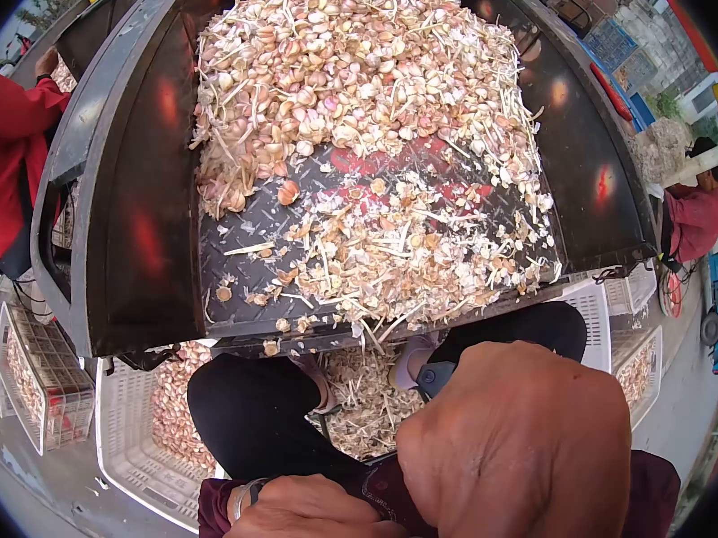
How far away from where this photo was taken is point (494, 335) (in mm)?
545

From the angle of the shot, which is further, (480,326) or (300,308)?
(480,326)

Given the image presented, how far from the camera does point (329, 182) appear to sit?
41.8cm

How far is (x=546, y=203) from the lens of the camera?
45.5cm

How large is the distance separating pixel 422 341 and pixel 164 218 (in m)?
0.619

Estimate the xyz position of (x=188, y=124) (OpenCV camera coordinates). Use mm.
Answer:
(-269, -230, 333)

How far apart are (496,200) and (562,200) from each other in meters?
0.153

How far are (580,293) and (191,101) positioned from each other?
3.565 ft

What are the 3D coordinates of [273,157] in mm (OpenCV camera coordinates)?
(-136, -178, 400)

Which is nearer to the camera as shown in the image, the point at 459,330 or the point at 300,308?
the point at 300,308

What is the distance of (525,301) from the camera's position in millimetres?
435

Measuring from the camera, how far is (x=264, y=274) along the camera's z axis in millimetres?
381

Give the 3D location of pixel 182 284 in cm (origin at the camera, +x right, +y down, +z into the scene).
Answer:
(-23.2, 2.1, 31.1)

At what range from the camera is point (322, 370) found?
0.698 meters

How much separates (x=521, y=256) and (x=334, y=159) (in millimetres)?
371

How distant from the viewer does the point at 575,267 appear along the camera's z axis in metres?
0.418

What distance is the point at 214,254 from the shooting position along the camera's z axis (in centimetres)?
37.3

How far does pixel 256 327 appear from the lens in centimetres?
36.7

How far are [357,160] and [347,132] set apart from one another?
5.1 centimetres

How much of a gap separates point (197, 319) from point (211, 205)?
0.170 m
